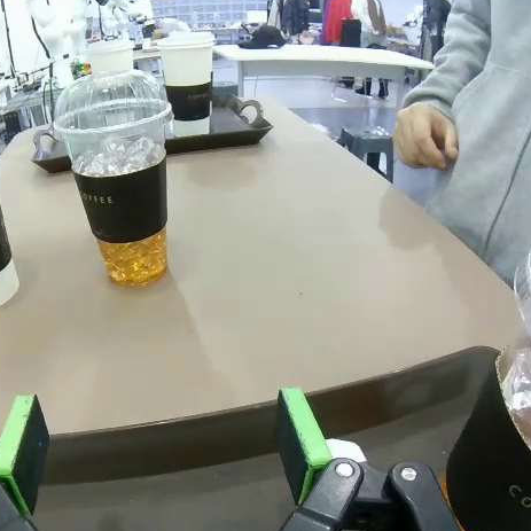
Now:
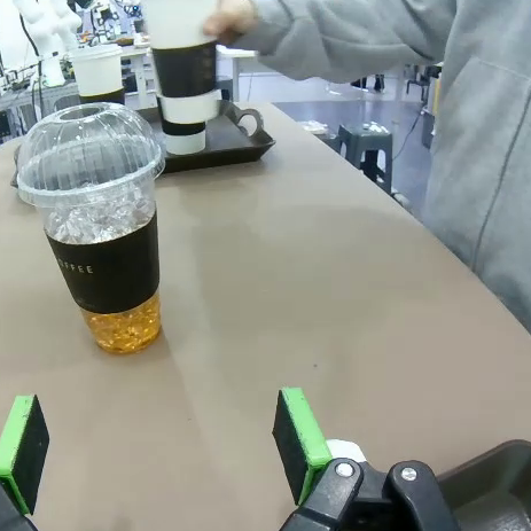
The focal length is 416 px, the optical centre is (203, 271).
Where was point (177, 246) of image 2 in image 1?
[182, 207]
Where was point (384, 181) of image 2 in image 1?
hidden
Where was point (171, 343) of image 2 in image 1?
[177, 276]
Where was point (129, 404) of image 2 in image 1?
[138, 323]
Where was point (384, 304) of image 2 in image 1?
[366, 251]
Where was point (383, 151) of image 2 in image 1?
[385, 154]
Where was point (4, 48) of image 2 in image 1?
[15, 51]
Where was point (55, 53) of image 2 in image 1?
[66, 55]
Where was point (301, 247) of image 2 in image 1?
[293, 208]
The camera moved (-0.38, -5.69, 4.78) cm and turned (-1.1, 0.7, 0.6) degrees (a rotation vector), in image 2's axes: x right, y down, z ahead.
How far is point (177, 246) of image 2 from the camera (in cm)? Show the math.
In image 1: (182, 207)
Lens distortion: small
Without the rotation = (182, 207) rotated by (1.1, -0.7, -0.6) degrees = (176, 199)
Parallax in y = 199 - 246 = -47 px
Pixels from centre = 199 - 271 = -72 px
Depth = (focal length × move down - pixels from centre × move ahead) / parallax = (416 × (-5.69) - (-72) × 4.78) / (-47) = (-2367.04 - (-344.16)) / (-47) = -2022.88 / (-47) = 43.0 cm
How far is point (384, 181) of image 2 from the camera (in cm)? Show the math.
In image 1: hidden, so can't triangulate
Depth ≈ 229.1 cm
